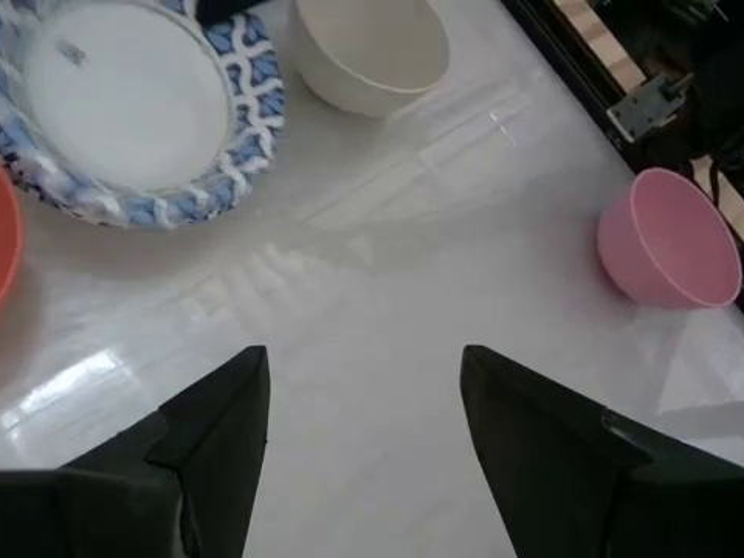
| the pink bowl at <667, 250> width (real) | 5.5 in |
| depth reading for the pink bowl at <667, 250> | 21.8 in |
